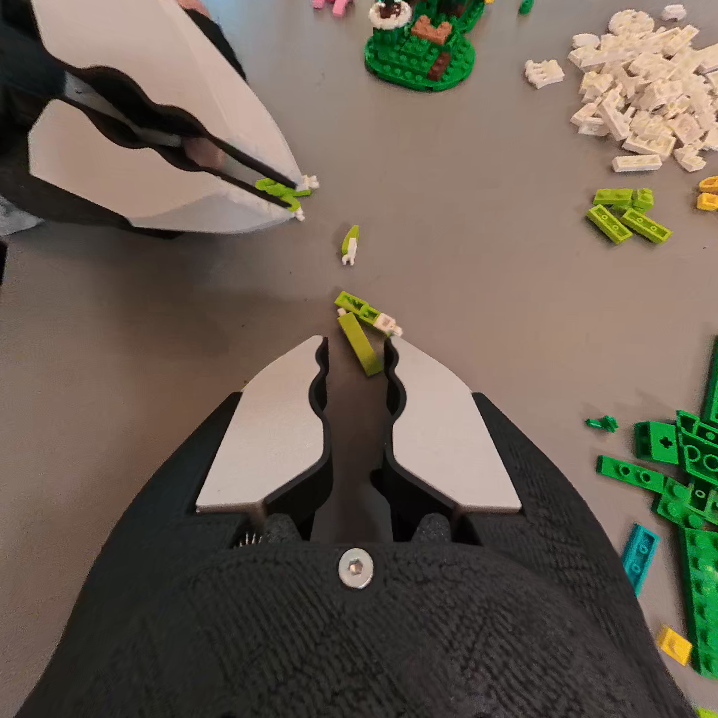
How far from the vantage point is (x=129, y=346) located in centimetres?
16.1

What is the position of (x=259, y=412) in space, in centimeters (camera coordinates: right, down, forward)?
(-2.9, 1.5, 8.7)

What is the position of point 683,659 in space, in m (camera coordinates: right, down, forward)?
(0.117, 0.109, 0.109)

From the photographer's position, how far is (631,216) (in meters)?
0.166

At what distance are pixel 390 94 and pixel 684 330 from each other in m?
0.227

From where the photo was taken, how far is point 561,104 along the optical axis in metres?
0.198

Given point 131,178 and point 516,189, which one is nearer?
point 131,178

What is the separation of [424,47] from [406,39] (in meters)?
0.020

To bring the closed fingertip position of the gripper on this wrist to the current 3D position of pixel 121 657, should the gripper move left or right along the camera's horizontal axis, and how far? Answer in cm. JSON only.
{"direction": "left", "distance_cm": 3.2}

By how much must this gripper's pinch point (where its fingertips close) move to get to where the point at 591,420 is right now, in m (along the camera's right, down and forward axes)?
(0.105, 0.036, -0.009)

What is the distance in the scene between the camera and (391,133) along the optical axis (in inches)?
7.83

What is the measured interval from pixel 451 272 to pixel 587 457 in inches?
4.30

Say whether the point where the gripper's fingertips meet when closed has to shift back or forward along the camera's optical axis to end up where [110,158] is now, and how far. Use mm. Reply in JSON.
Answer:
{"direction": "back", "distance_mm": 48}

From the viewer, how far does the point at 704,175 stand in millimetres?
175

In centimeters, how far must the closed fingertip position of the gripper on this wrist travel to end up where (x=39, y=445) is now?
16.3

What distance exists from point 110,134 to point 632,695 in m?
0.174

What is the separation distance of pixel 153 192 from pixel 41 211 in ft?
0.167

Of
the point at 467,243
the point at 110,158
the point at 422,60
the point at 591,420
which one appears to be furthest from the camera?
the point at 422,60

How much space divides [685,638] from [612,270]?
0.524 ft

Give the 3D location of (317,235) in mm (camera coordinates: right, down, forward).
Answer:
(-24, -73, 177)

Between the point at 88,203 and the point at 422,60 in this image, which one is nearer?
the point at 88,203

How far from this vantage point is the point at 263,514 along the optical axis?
6.3cm

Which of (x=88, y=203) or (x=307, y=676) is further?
(x=88, y=203)

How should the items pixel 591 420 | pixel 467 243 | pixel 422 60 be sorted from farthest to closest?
1. pixel 422 60
2. pixel 467 243
3. pixel 591 420

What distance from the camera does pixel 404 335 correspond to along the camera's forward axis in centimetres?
15.6

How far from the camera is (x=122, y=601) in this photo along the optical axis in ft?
0.162

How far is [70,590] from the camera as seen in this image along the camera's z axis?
0.128 meters
